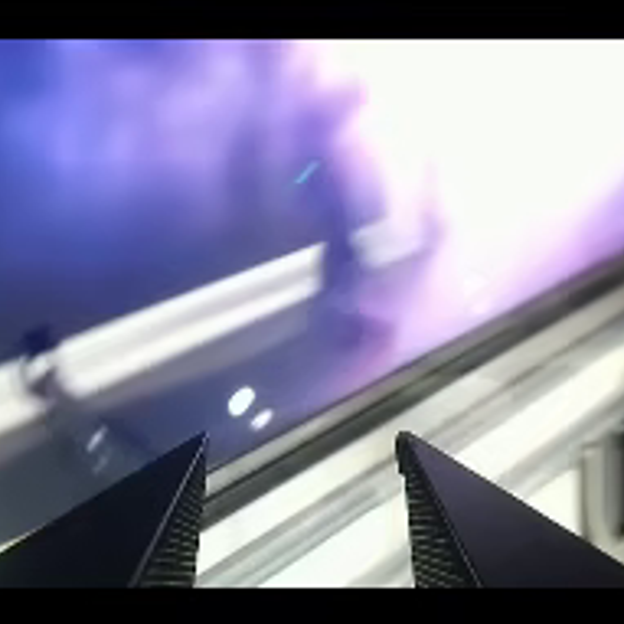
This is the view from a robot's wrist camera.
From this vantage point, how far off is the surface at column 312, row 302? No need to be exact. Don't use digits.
Forty-six centimetres.
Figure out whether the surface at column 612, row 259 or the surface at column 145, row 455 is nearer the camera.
The surface at column 145, row 455.
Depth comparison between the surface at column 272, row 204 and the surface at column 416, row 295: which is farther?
The surface at column 416, row 295.
